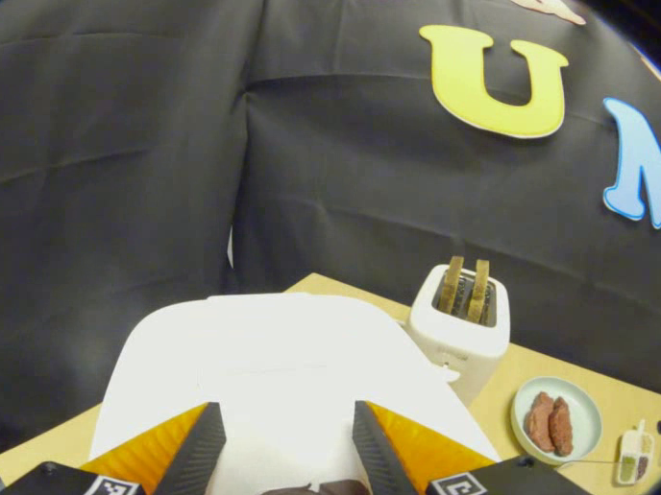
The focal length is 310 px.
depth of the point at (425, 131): 63.3 centimeters
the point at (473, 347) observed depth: 32.3 centimeters
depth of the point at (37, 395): 43.7 centimeters
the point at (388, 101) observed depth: 64.9 centimeters
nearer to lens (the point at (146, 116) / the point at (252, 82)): The point at (146, 116)
